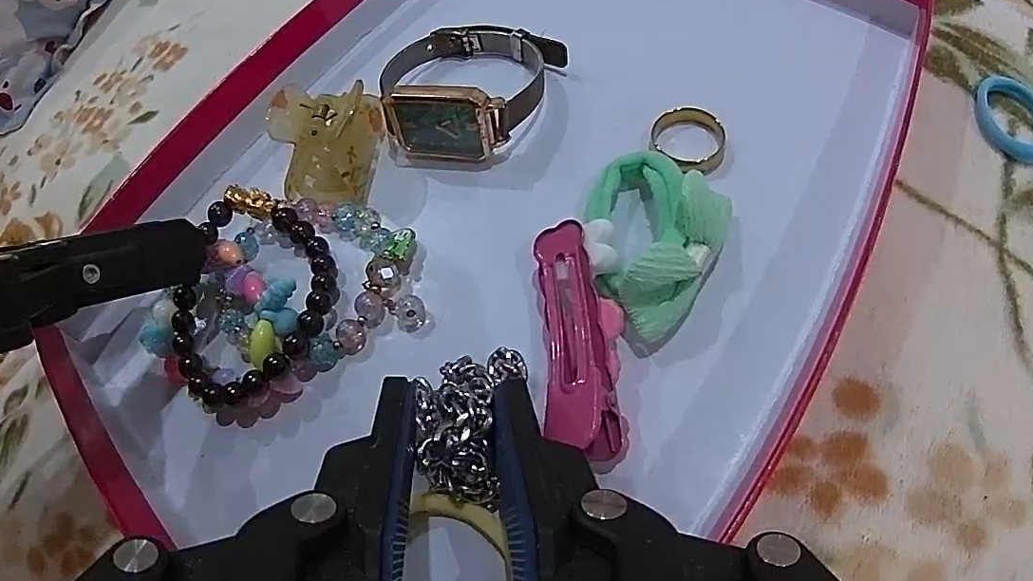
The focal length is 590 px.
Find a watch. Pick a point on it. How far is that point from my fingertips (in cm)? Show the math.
Where the fingertips would meet: at (445, 406), depth ≈ 12.9 cm
Watch: at (438, 121), depth ≈ 17.2 cm
Ahead = object depth - fingertip depth = 17.2 - 12.9 = 4.3 cm
Right of the fingertips ≈ -0.2 cm
Down from the fingertips ≈ -7.3 cm
Total distance = √(ahead² + right² + down²) = √(4.3² + (-0.2)² + (-7.3)²) = 8.5 cm
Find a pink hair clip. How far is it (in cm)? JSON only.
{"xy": [585, 323], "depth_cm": 12.5}
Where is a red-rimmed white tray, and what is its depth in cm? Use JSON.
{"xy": [675, 2], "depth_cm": 19.1}
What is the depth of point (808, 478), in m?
0.099
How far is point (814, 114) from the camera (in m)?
0.148
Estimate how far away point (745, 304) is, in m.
0.128
